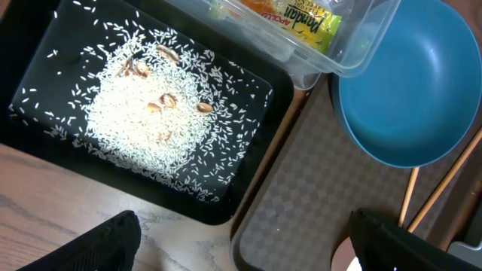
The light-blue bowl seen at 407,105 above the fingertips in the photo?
Yes.
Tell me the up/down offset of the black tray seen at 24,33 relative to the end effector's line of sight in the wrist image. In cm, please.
Roughly 5.8 centimeters up.
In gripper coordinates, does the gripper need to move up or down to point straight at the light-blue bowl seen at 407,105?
You'd move down.
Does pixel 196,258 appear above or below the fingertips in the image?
Pixel 196,258 appears below the fingertips in the image.
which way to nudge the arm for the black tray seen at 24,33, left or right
Left, no doubt.
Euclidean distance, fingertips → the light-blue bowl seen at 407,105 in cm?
Close to 34.7 centimeters.
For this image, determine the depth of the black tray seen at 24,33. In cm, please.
Maybe 23.6 centimeters.
